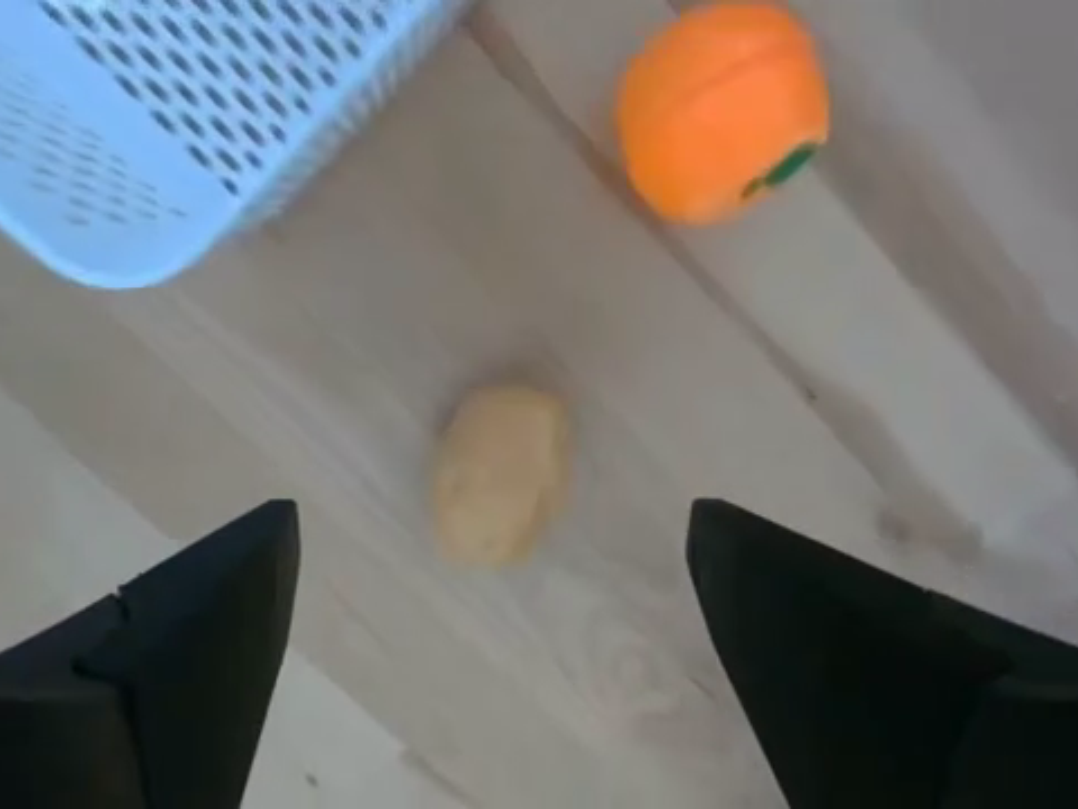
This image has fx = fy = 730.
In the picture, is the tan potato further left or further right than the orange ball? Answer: Left
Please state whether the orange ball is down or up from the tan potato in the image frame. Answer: Up
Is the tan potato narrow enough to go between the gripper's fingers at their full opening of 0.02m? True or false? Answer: False
